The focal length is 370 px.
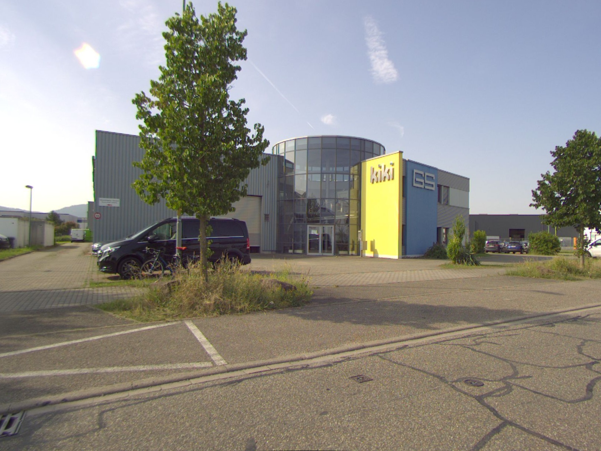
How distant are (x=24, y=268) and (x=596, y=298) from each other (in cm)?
1810

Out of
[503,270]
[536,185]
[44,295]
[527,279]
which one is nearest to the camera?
[44,295]

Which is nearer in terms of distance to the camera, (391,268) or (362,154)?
(391,268)

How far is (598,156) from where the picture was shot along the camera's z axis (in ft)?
45.9

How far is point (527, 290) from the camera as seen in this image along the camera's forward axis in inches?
387

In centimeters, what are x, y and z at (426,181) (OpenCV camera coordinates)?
(983, -330, 2864)

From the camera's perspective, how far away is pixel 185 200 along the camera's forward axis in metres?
7.63

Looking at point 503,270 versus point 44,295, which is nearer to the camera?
point 44,295

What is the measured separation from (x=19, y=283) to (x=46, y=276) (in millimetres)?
1472

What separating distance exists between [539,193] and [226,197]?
1361cm

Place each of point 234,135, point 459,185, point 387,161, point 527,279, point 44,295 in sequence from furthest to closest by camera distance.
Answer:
point 459,185 > point 387,161 > point 527,279 > point 44,295 > point 234,135

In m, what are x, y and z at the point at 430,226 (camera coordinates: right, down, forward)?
(10.25, 0.06, 29.00)

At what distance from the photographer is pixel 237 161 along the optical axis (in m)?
7.38

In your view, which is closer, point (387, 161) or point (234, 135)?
point (234, 135)

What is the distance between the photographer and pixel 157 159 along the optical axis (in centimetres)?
786

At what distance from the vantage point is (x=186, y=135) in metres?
6.79

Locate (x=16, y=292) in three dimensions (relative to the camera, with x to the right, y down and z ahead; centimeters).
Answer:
(-641, 144, 848)

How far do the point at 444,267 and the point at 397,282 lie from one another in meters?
5.76

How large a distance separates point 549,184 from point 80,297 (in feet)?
55.2

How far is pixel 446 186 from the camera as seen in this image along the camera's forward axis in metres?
31.4

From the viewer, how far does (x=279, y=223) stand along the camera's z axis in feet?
102

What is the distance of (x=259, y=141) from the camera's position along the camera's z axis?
7.45 meters

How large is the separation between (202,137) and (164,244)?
5401 mm
